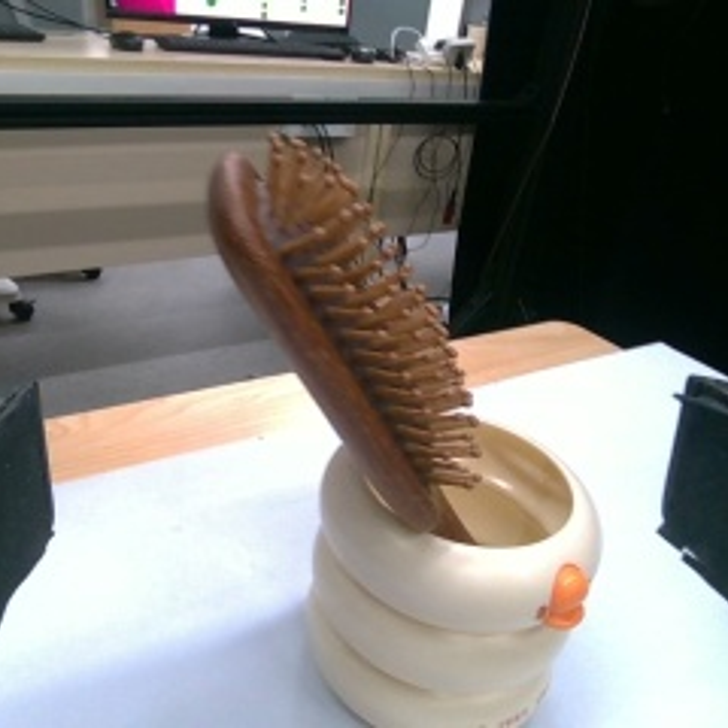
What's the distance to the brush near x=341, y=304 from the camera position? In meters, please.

The depth is 0.166 meters.

